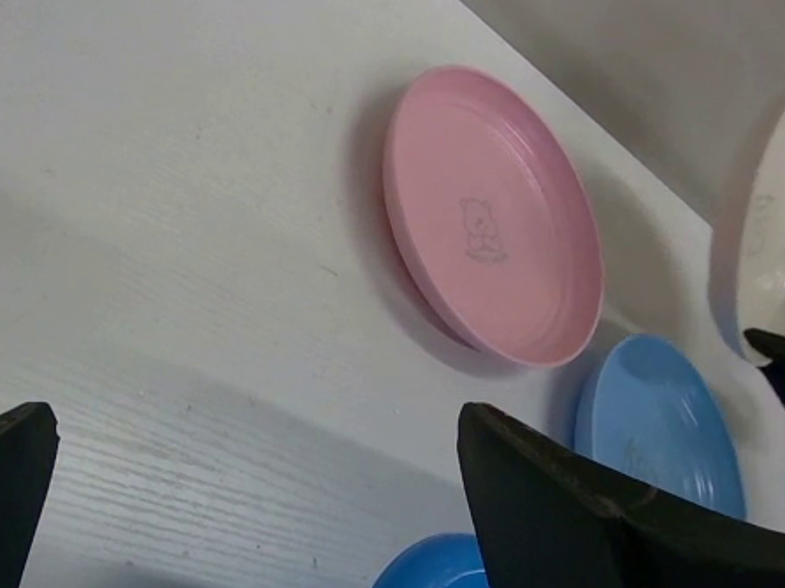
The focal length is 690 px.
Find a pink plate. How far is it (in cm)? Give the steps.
Position in the image: (494, 213)
Edge pixels: (419, 76), (563, 364)
Apparent size = sqrt((563 - 419)^2 + (364 - 76)^2) = 322 px
Physical size: about 19.8 cm
Depth = focal length * physical size / apparent size = 690 * 19.8 / 322 = 42.4 cm
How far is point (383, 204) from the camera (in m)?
0.401
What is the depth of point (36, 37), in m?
0.298
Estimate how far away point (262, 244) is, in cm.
34.2
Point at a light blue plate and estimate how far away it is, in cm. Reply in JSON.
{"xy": [657, 437], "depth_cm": 50.6}
